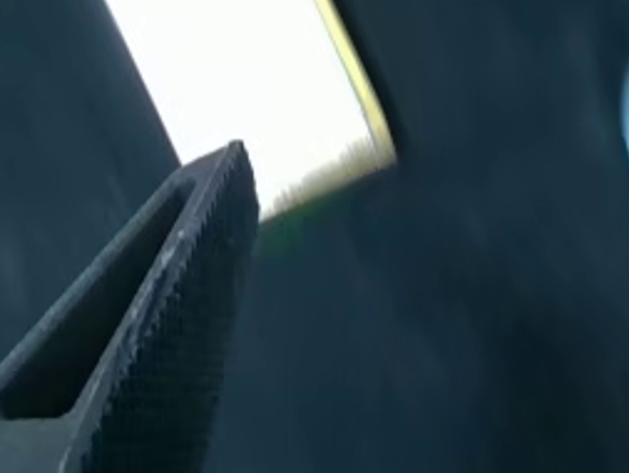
Input: Tell me the distance from the camera to point (520, 123).
(1) 0.483 m
(2) 0.259 m
(3) 1.681 m
(4) 0.901 m
Output: 2
Input: Tell me how far into the scene the deck located at (227, 23) sits, measured from the camera.
(1) 0.129 m
(2) 0.253 m
Output: 2
Input: Can you estimate how far the deck located at (227, 23) is from point (384, 459)?
(1) 0.147 m
(2) 0.069 m
Output: 1
Input: In this picture, how far from the camera is point (50, 51)?
(1) 0.143 m
(2) 0.039 m
(3) 0.075 m
(4) 0.275 m
Output: 4
Input: Give me the depth of point (384, 459).
(1) 0.495 m
(2) 0.147 m
(3) 0.269 m
Output: 3
Input: whether point (177, 441) is farther from the viewer than point (252, 51)
(1) No
(2) Yes
Output: 1
Input: Tell me how far into the scene point (254, 359) sits, measured from the camera.
(1) 0.142 m
(2) 0.274 m
Output: 2
